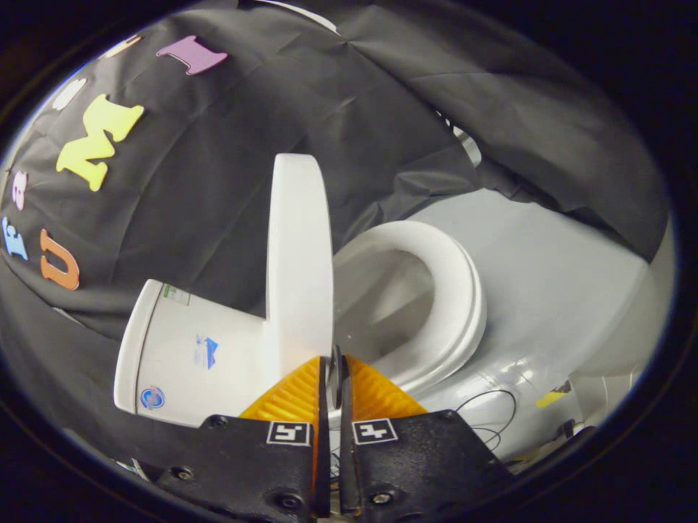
Q1. Estimate how far point (153, 294) lies from point (446, 159) in the physical scene. [millimetres]
A1. 1145

Q2. Where in the image can you see the tank?
A2. (186, 356)

